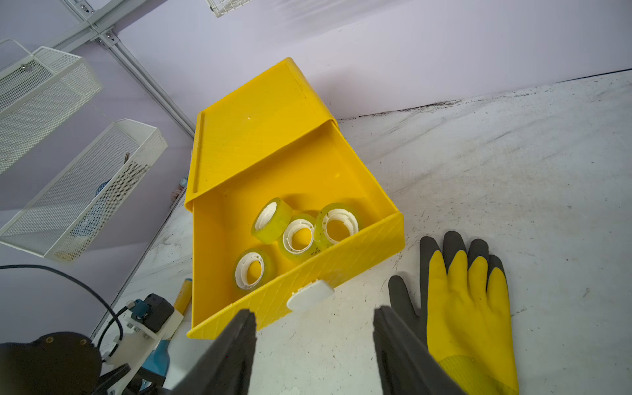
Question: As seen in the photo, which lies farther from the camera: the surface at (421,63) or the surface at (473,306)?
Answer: the surface at (421,63)

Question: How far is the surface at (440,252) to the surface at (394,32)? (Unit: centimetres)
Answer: 37.1 cm

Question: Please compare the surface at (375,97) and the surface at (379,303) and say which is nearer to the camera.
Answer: the surface at (379,303)

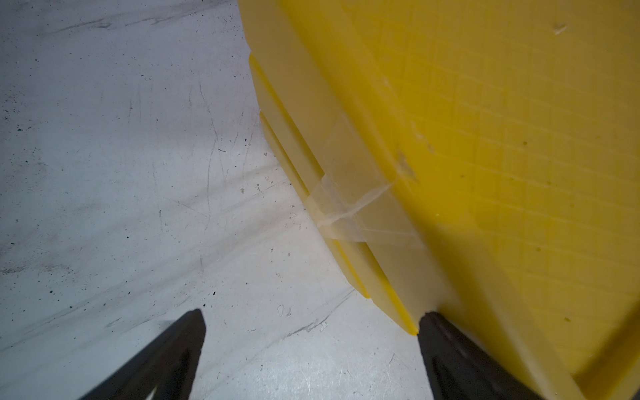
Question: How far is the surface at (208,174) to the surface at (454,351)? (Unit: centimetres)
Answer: 28.0 cm

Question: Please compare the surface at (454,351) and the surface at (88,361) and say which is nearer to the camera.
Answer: the surface at (454,351)

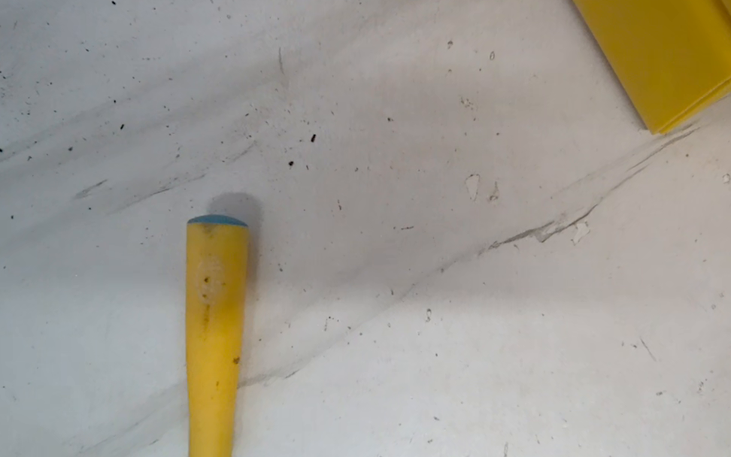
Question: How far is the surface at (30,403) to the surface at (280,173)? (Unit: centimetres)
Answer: 15.1 cm

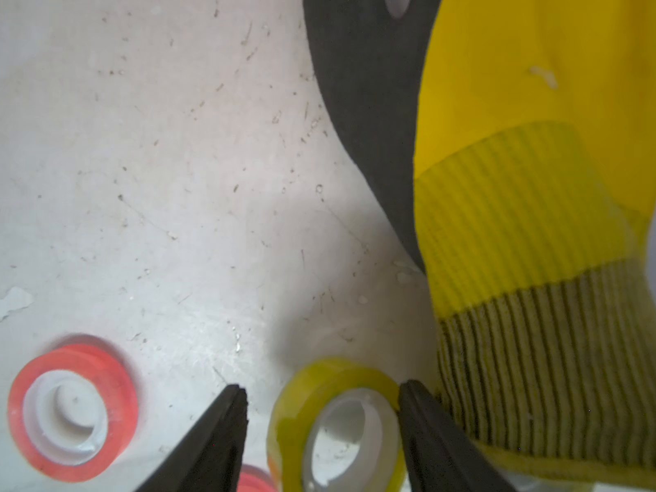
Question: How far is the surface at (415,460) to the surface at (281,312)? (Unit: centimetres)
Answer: 6.5 cm

